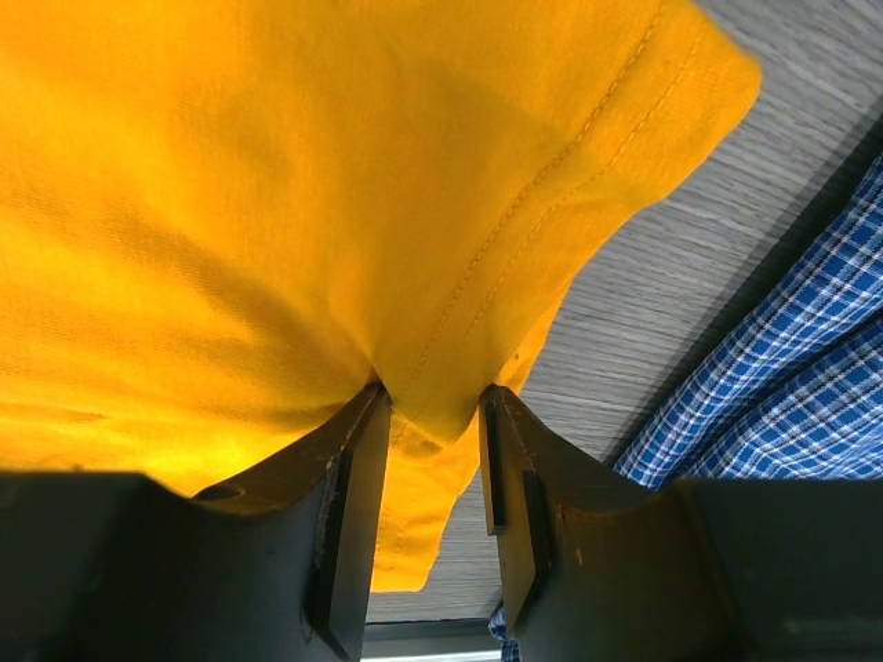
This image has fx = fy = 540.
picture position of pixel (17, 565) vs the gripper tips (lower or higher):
lower
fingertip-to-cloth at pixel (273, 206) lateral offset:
1.2 in left
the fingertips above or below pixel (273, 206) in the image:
below
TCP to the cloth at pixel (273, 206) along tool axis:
0.3 in
